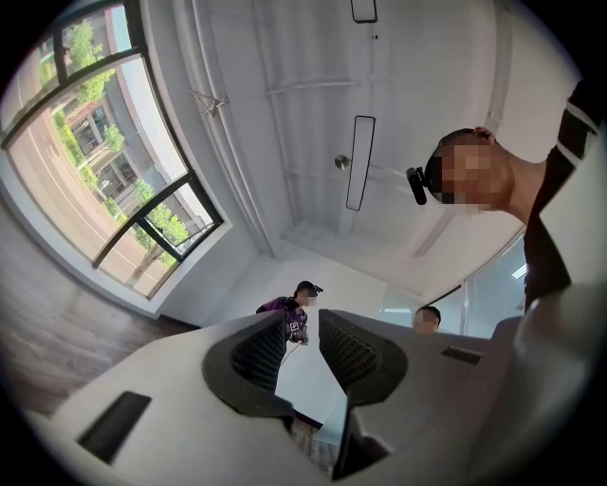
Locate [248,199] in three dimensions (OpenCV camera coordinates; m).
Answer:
(-0.665, -0.520, 1.691)

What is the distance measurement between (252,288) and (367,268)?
2.127 m

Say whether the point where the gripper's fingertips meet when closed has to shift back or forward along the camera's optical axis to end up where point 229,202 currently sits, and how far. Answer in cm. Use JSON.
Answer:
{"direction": "forward", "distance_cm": 167.3}

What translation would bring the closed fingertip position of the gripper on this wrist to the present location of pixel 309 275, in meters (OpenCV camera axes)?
(0.123, 0.556, 2.386)

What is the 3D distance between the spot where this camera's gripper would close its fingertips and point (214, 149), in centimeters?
186.1

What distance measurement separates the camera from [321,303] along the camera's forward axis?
2.166 m

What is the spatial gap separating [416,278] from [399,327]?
3.149 m

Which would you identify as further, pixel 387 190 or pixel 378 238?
pixel 378 238

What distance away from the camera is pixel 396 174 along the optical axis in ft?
5.336

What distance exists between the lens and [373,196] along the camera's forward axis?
2123 mm

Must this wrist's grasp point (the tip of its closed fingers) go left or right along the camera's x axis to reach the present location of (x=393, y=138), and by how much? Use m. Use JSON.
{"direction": "right", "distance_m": 1.076}

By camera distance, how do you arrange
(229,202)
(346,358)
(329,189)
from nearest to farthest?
(346,358) < (229,202) < (329,189)

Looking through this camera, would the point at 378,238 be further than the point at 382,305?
Yes

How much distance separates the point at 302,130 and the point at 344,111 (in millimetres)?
692

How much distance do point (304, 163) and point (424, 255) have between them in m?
2.886

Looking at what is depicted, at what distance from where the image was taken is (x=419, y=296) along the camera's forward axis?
2.073 metres

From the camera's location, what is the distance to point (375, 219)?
243.6 centimetres

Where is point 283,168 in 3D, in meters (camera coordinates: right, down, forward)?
(-0.338, -1.291, 2.360)

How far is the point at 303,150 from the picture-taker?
2085 mm

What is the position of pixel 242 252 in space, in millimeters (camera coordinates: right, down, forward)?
(-1042, 184, 2381)

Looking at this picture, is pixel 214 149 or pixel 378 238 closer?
pixel 214 149

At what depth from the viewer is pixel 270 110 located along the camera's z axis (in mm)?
1585

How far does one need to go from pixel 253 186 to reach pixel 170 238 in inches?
53.79

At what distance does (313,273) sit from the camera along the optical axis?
8.243 ft

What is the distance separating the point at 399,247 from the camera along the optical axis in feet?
8.445

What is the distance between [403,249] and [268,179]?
286.2cm

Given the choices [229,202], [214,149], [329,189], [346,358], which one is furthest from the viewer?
[329,189]
